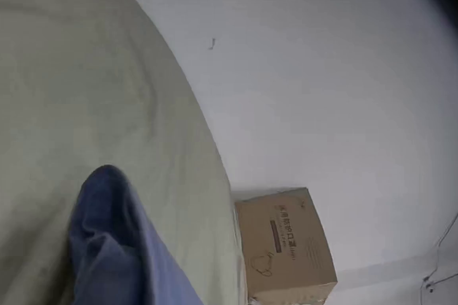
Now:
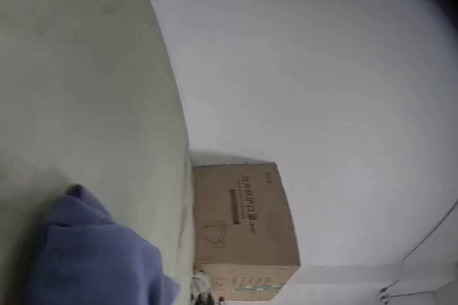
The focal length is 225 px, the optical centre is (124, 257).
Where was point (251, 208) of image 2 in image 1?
[290, 235]
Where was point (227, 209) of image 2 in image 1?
[269, 239]
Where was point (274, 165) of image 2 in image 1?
[305, 189]
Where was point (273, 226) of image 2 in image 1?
[310, 249]
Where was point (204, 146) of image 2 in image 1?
[244, 184]
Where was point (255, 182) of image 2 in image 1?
[291, 210]
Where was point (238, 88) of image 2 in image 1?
[265, 132]
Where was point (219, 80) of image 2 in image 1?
[248, 128]
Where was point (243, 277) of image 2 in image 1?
[289, 297]
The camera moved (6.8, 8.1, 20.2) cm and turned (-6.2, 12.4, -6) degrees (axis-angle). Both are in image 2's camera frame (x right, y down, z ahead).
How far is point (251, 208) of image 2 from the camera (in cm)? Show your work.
Match in image 1: (290, 235)
Lens distortion: too large to triangulate
Estimated depth ≈ 94.9 cm
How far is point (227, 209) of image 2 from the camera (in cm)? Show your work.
Match in image 1: (269, 239)
Lens distortion: too large to triangulate
Estimated depth ≈ 99.0 cm
